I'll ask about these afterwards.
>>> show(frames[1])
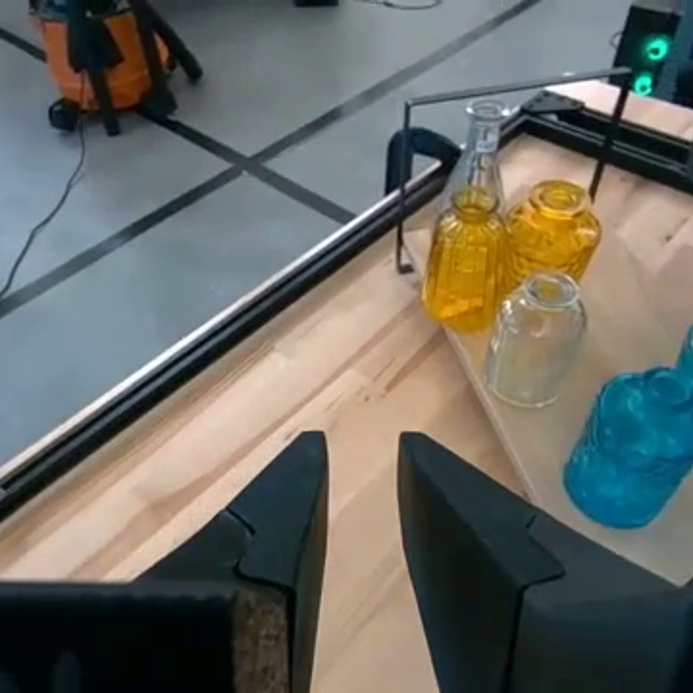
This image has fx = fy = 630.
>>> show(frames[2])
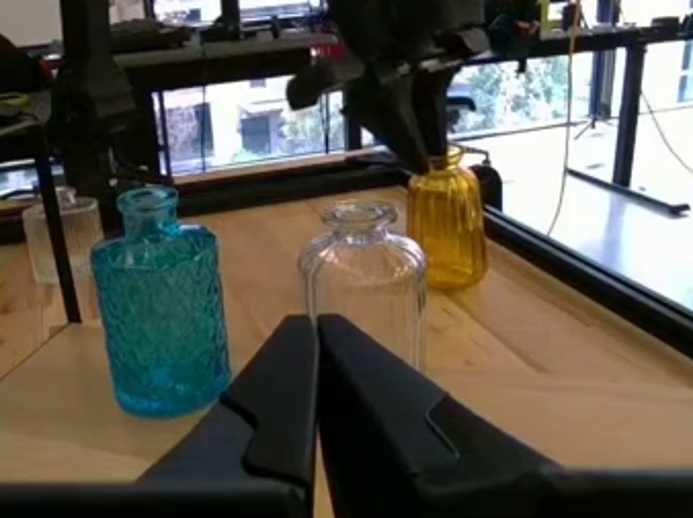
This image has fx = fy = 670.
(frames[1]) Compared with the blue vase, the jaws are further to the left in the image.
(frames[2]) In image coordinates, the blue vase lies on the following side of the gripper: left.
